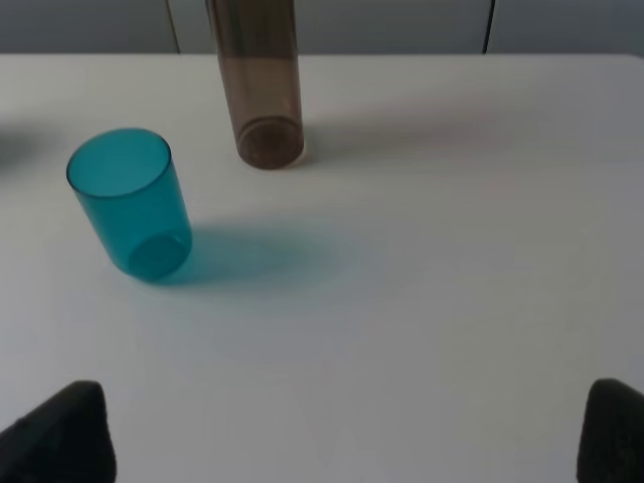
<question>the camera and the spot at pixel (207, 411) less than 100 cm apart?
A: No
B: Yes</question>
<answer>B</answer>
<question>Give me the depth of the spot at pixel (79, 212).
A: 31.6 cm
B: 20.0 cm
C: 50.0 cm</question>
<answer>C</answer>
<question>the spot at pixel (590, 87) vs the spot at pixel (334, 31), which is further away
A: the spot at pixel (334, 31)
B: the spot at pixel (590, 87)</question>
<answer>A</answer>
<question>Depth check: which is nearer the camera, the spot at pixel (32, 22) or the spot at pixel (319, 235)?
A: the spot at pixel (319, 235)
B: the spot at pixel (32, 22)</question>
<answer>A</answer>
